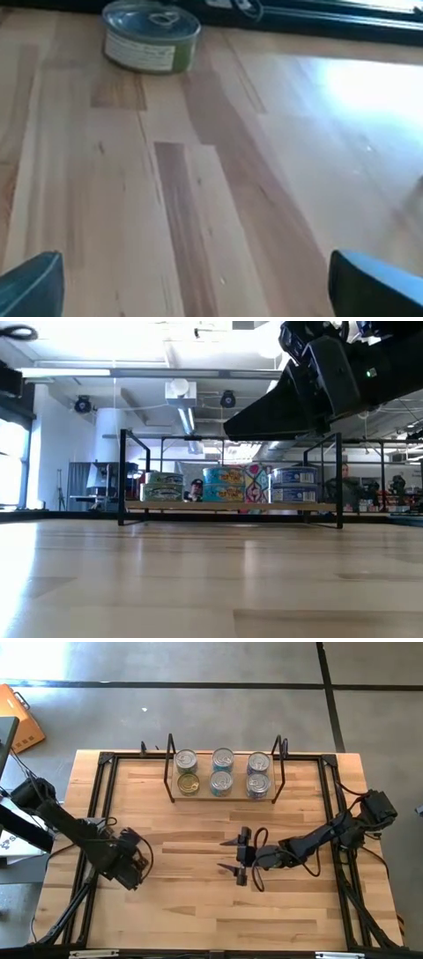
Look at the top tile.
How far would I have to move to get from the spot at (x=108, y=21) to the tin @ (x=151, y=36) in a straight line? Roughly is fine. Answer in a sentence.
I'd say 4 cm.
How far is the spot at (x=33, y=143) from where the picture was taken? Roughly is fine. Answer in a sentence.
That's 31 cm.
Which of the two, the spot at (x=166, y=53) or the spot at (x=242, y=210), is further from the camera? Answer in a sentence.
The spot at (x=166, y=53) is the farther one.
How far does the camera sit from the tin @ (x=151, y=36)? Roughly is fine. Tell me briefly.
Approximately 40 cm.
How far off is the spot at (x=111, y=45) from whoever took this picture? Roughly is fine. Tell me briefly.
Depth: 41 cm.
